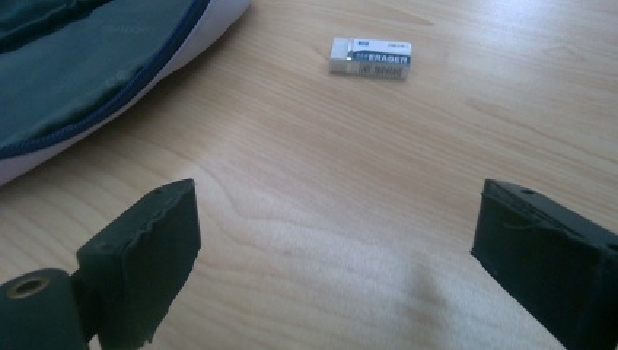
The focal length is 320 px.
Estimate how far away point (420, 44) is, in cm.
18.7
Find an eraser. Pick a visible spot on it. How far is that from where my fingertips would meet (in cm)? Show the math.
Where the fingertips would meet: at (333, 193), depth: about 11.2 cm
Eraser: at (370, 59), depth: about 16.8 cm
Forward = object depth - fingertip depth = 16.8 - 11.2 = 5.6 cm
Right of the fingertips: about 2.4 cm
Down from the fingertips: about -6.8 cm
Straight-line distance = sqrt(forward^2 + right^2 + down^2) = sqrt(5.6^2 + 2.4^2 + (-6.8)^2) = 9.1 cm
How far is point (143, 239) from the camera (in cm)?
6.5
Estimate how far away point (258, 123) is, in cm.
16.4
